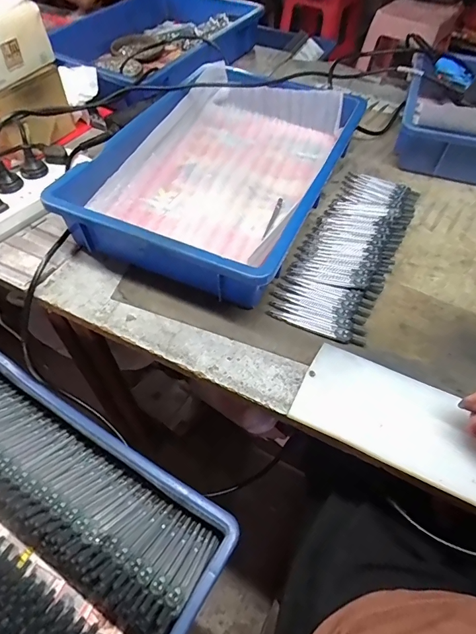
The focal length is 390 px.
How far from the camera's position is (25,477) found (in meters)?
0.422

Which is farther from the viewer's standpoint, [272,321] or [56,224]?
[56,224]

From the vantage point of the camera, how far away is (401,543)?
380mm

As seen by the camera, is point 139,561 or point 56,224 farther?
point 56,224

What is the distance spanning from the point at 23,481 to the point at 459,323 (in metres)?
0.510

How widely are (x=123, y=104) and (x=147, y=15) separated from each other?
40.3 cm

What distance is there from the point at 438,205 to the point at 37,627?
681 mm

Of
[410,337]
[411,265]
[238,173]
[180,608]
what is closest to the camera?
[180,608]

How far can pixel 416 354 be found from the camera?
0.417 metres

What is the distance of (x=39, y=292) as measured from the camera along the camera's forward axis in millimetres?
460

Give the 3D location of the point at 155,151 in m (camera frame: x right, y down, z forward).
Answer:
(-0.124, -0.250, 0.588)

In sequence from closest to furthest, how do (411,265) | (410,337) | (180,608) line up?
(180,608) → (410,337) → (411,265)

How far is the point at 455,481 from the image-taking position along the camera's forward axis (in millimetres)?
332

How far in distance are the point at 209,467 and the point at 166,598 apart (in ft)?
1.865

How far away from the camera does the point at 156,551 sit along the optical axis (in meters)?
0.387

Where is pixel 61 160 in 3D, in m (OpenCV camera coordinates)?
(-0.250, -0.223, 0.553)

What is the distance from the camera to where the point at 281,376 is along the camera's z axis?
40.3 centimetres

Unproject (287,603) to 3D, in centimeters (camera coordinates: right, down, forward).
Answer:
(4.8, 27.4, 37.1)

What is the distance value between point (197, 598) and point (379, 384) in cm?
26.9

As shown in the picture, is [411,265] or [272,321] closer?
[272,321]

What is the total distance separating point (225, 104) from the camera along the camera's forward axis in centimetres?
68.1

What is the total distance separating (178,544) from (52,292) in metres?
0.314

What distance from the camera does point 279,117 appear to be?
0.676 meters
